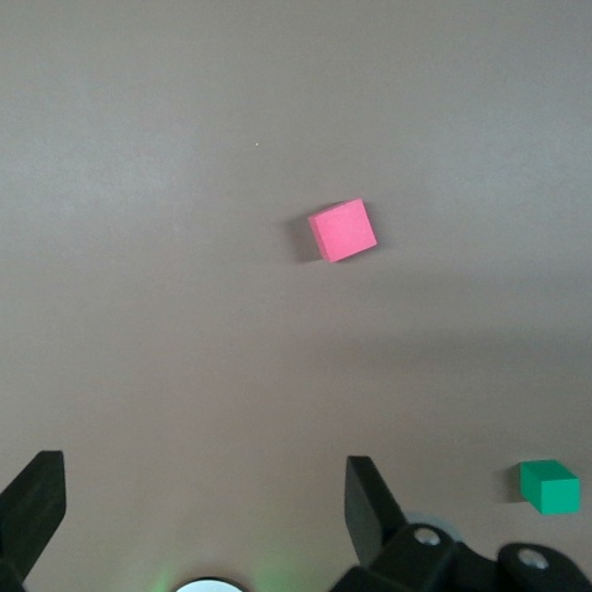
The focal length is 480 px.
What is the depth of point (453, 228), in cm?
62.0
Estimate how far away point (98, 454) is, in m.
0.688
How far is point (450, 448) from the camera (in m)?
0.671
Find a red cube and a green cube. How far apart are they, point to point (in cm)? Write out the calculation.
Red cube: at (342, 231), depth ≈ 56.6 cm
Green cube: at (551, 485), depth ≈ 62.5 cm
Offset across the image ≈ 43.7 cm
Depth offset = 62.5 - 56.6 = 5.9 cm
Straight-line distance = √(offset across the image² + depth offset²) = √(43.7² + 5.9²) = 44.1 cm
